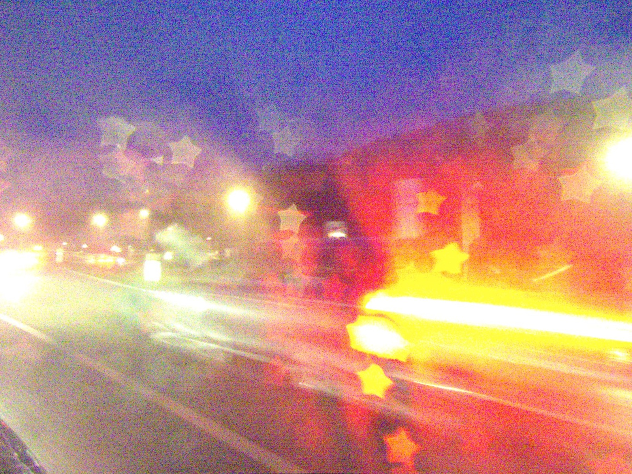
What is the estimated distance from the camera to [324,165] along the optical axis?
6051 cm

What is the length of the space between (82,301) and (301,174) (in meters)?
43.5

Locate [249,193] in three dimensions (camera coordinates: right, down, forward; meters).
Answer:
(-8.87, -5.66, 52.49)

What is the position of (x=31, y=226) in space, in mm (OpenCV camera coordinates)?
(-11723, -423, 16153)

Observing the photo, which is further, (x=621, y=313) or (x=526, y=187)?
(x=526, y=187)

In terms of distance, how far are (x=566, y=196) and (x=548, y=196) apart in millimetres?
5950

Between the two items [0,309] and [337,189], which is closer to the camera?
[0,309]

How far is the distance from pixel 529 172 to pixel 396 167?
3924 centimetres

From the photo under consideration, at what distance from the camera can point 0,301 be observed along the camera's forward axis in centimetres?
1106

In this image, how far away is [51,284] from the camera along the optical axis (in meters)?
15.2

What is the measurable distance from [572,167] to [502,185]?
12.1 metres

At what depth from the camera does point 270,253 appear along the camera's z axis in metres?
50.8

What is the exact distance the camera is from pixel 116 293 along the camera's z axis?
477 inches

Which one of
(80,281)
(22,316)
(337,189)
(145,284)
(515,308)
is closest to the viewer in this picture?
(22,316)

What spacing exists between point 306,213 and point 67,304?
54.2 metres

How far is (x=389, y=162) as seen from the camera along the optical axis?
43486mm

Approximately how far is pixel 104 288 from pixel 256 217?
122ft

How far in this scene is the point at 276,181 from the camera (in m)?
48.0

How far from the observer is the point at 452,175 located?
7032 centimetres

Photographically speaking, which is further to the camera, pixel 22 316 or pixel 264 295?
pixel 264 295

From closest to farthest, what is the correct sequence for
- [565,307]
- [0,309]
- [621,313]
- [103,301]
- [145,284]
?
[621,313], [565,307], [0,309], [103,301], [145,284]

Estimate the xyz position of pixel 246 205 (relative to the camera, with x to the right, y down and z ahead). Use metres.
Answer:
(-8.92, -3.93, 50.36)

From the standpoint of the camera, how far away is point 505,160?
77.8m
